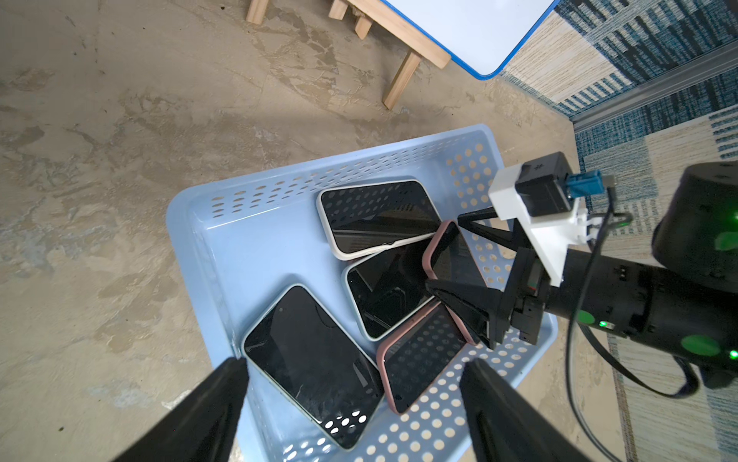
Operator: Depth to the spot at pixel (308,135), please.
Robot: 286 mm.
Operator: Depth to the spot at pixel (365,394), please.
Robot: 254 mm.
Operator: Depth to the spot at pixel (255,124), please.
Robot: 259 mm.
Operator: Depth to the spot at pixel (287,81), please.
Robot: 284 mm.
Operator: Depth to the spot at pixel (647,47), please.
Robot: 467 mm.
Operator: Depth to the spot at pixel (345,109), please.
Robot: 313 mm.
